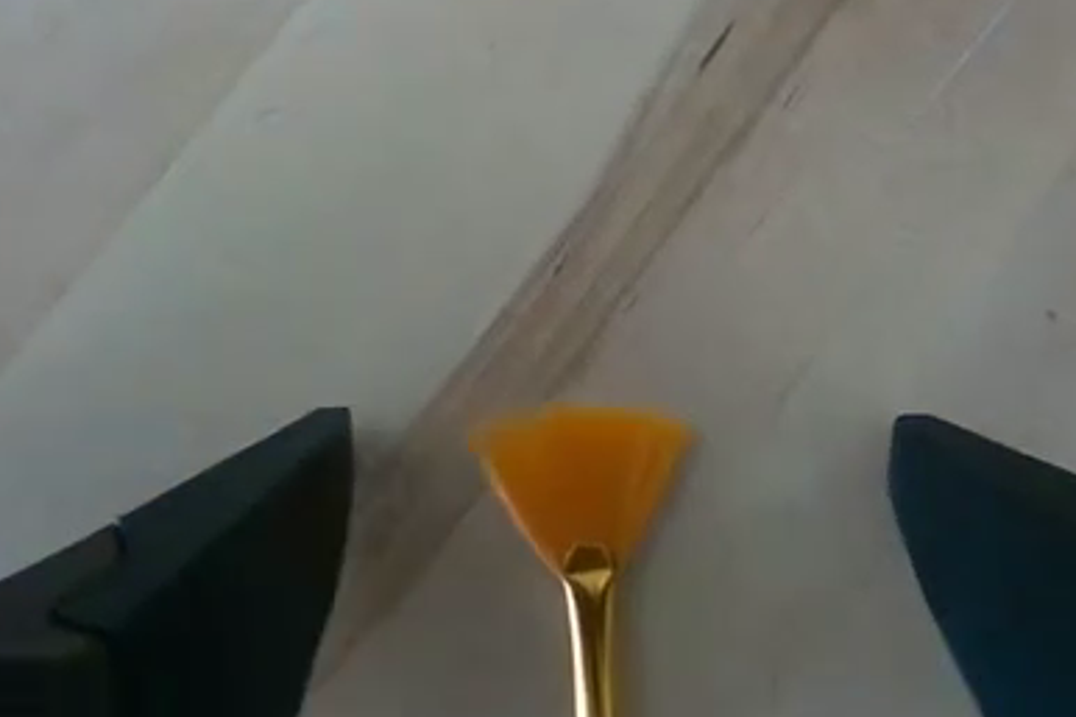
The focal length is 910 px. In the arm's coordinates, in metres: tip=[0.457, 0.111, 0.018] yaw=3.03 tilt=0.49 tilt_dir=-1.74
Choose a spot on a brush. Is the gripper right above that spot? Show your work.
Brush: at (581, 475)
Where the gripper would land: (626, 450)
Error right in the picture ≈ -0.006 m
Error up in the picture ≈ -0.003 m
Picture right, in the arm's axes = (cos(yaw), sin(yaw)) = (cos(3.03), sin(3.03)) = (-0.994, 0.111)
Picture up, in the arm's axes = (-sin(yaw), cos(yaw)) = (-0.111, -0.994)
Move = error right × picture right + error up × picture up = -0.006 × (-0.994, 0.111) + (-0.003) × (-0.111, -0.994) = (0.006, 0.002) m
New position = tip + move = (0.457, 0.111) + (0.006, 0.002) = (0.463, 0.113) m
Distance to move = √(0.006² + 0.002²) = 0.006 m
Lined up (within 0.02 m)? 0.006 < 0.02, so yes
